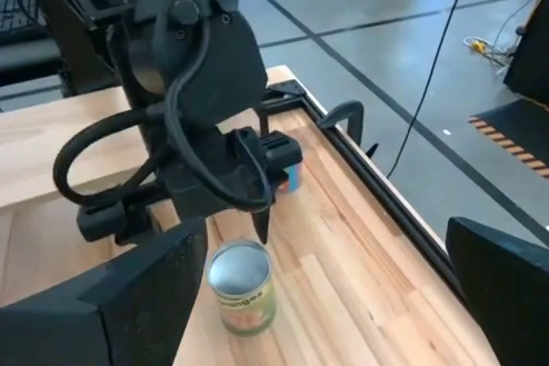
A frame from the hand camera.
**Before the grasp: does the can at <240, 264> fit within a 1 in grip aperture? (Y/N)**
N

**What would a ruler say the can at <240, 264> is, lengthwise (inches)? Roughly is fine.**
4 in

